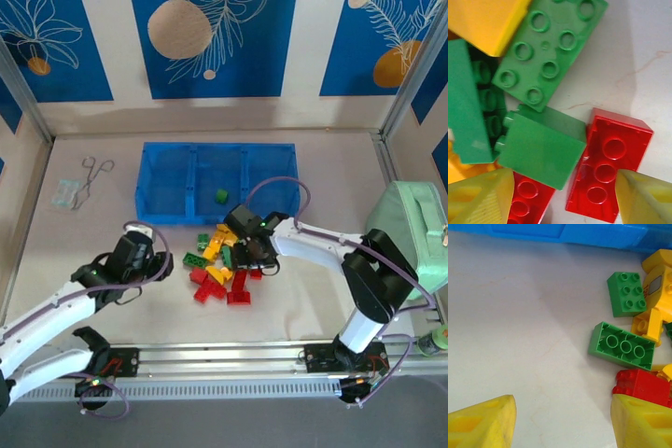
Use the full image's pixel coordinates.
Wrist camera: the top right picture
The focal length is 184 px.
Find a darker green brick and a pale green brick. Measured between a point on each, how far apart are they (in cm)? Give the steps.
Darker green brick: at (461, 98), depth ≈ 9.0 cm
Pale green brick: at (549, 51), depth ≈ 9.0 cm
Difference in the image plane ≈ 4.9 cm
Depth difference = 9.0 − 9.0 = 0.0 cm
Straight-line distance = √(difference in the image plane² + depth difference²) = √(4.9² + 0.0²) = 4.9 cm
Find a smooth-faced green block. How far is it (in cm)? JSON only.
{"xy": [540, 149], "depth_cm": 9.3}
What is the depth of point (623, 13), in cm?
10.0
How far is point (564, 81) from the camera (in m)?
0.11
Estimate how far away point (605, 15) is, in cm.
10.1
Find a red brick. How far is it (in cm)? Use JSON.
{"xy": [613, 163], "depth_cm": 10.3}
